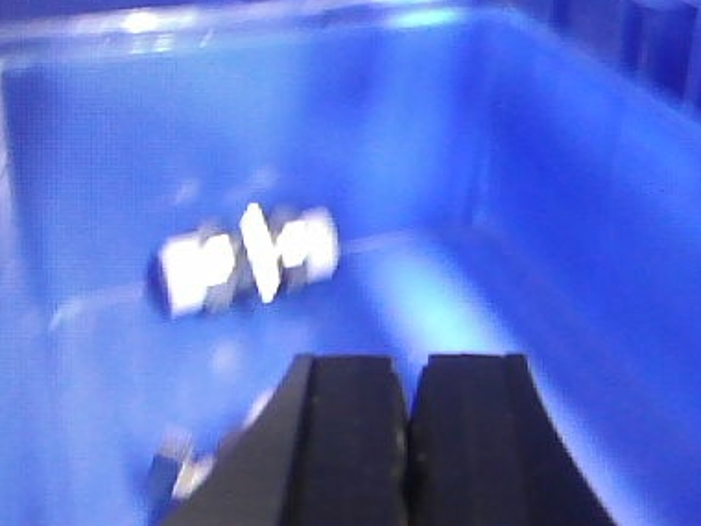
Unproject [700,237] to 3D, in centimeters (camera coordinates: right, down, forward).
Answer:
(16.6, -1.2, 43.3)

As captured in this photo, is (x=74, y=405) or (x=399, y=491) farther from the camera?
(x=74, y=405)

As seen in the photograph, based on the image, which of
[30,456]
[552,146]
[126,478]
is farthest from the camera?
[552,146]

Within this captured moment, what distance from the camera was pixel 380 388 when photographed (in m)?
0.113

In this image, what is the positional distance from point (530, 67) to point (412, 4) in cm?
8.6

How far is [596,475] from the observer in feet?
1.449

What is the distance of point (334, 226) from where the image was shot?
0.588 metres

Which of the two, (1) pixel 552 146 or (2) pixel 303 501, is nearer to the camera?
(2) pixel 303 501

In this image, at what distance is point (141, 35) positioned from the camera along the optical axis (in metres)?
0.500

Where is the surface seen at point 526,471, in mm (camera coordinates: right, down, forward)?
(18, 21, 95)

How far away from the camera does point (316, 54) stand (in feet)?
1.746

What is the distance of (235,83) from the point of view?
1.713 feet

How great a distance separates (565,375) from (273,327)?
0.163 m

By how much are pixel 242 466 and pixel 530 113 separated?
1.573 feet

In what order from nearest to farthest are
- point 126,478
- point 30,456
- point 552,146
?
point 30,456, point 126,478, point 552,146

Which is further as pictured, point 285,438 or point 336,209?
point 336,209

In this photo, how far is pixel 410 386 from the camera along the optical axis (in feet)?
1.603

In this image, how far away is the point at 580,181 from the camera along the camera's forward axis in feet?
1.687

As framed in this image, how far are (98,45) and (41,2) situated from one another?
1.556 ft

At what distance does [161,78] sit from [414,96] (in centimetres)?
15.8

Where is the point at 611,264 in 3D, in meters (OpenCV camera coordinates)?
(0.144, 0.001, 0.506)

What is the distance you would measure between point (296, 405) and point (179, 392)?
0.393 meters

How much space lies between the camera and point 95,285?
54.8 centimetres
